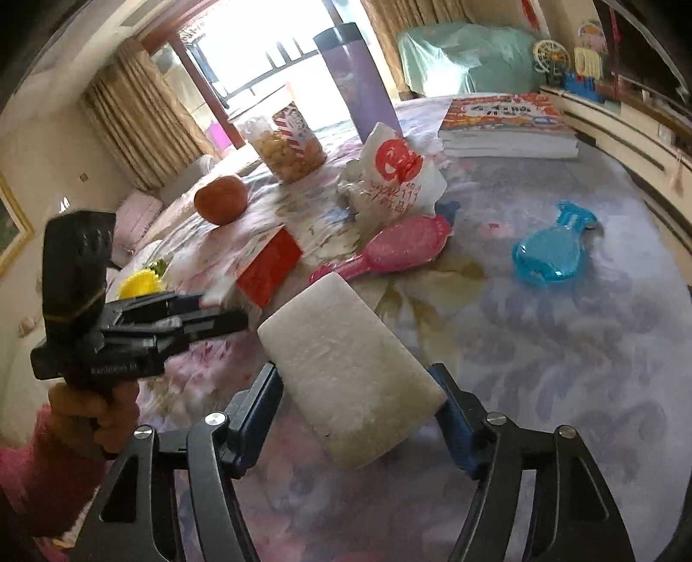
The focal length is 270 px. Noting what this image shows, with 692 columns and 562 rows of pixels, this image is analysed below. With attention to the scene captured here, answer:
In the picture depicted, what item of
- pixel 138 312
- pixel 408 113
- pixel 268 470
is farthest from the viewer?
pixel 408 113

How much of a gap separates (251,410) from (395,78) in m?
2.415

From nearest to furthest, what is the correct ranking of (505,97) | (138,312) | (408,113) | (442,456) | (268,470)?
(442,456) → (268,470) → (138,312) → (505,97) → (408,113)

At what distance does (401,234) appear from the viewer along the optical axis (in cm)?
16.9

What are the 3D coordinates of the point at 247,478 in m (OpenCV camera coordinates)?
(-0.060, 0.105, 0.120)

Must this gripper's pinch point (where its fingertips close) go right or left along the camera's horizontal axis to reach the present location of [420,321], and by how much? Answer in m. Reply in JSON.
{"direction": "right", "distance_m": 0.037}

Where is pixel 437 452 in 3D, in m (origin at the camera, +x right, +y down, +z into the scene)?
(0.038, 0.068, 0.098)

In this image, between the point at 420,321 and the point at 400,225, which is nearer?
the point at 420,321

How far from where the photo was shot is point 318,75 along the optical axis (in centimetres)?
236.4

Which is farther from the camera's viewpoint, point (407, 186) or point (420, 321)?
point (407, 186)

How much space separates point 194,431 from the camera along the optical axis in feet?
0.210

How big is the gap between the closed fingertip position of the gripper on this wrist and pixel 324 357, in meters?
0.031

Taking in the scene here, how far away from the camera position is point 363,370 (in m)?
0.097

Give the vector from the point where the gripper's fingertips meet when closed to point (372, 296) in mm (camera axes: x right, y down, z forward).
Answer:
(12, -36, 36)

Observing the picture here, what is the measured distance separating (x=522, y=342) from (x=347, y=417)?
9.0 cm

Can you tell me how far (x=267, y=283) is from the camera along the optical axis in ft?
0.636

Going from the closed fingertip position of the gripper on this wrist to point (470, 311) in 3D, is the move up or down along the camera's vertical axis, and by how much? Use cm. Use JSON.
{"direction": "up", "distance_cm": 2.9}

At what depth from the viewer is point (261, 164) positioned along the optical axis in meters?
0.558

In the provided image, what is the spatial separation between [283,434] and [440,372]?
92mm

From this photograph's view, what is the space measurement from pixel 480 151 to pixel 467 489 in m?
0.283

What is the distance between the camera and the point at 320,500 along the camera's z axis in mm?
101

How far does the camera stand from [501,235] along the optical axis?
156mm

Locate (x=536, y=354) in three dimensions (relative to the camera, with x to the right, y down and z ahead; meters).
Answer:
(0.088, 0.028, 0.102)

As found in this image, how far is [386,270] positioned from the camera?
0.166 metres

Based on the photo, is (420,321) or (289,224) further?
(289,224)

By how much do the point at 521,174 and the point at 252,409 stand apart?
0.863 ft

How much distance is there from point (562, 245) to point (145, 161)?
2.844m
